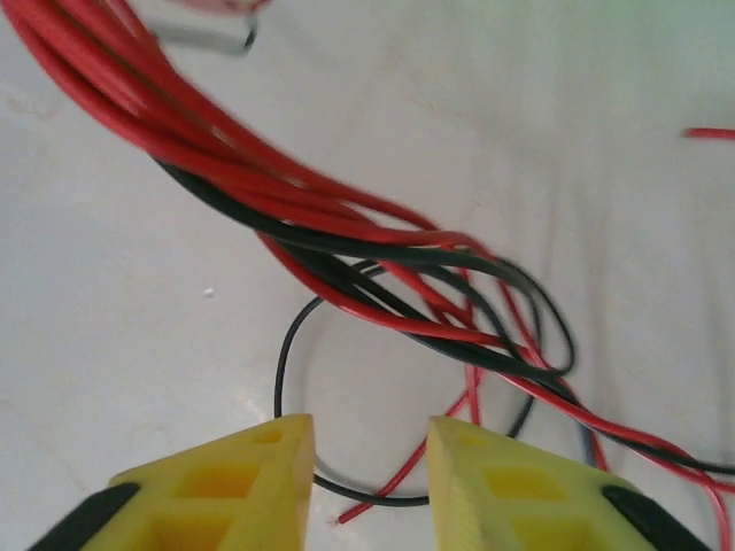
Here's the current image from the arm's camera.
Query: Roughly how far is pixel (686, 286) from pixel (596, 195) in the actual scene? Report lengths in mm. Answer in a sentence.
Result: Pixel (596, 195) lies at a distance from pixel (686, 286) of about 47 millimeters.
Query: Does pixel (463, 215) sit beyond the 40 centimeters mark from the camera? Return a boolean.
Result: false
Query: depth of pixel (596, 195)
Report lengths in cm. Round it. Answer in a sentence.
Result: In this image, the depth of pixel (596, 195) is roughly 18 centimeters.
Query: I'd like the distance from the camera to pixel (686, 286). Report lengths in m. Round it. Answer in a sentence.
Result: The range from the camera to pixel (686, 286) is 0.17 meters.
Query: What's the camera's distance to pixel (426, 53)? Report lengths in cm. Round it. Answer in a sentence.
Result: In camera coordinates, pixel (426, 53) has a depth of 21 centimeters.
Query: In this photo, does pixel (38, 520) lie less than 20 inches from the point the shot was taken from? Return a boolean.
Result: true
